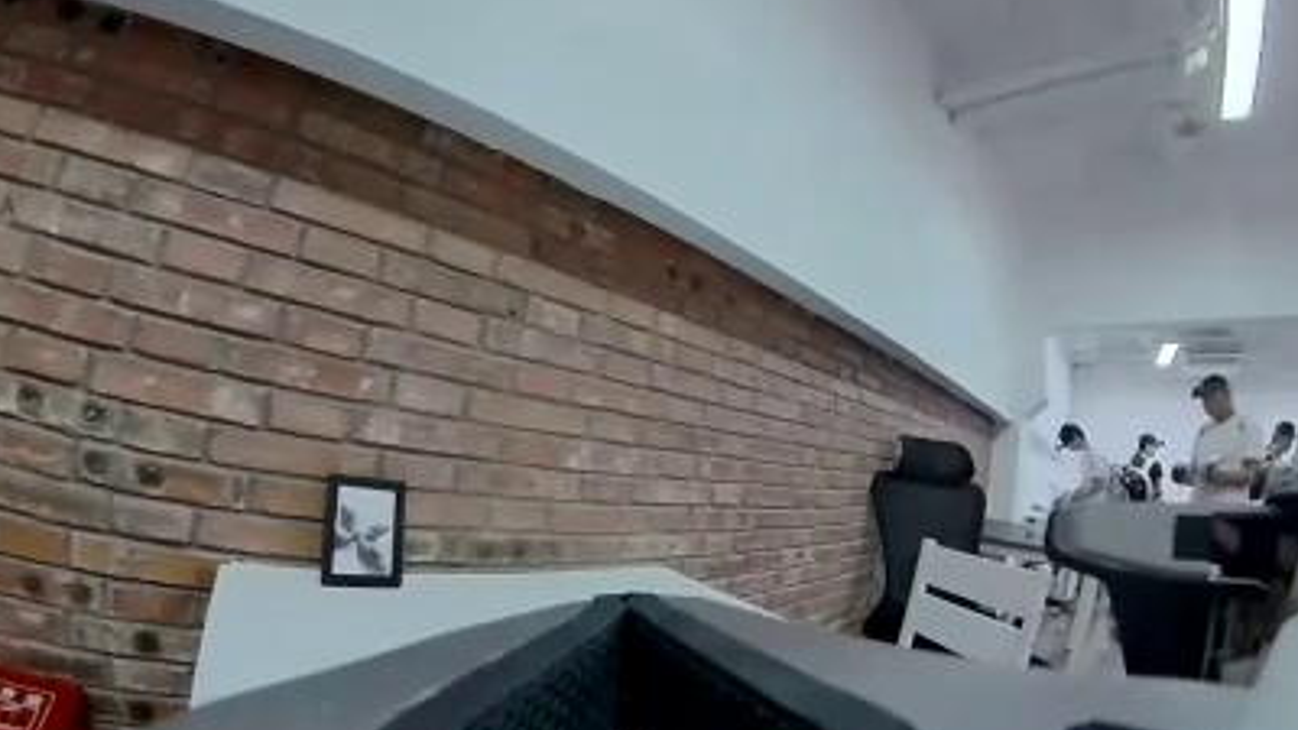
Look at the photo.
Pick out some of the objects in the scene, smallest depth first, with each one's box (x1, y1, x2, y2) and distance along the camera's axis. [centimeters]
- black picture frame: [318, 477, 406, 587]; 60.4 cm
- white chair: [899, 542, 1048, 668]; 80.7 cm
- black office chair: [863, 438, 986, 642]; 152.9 cm

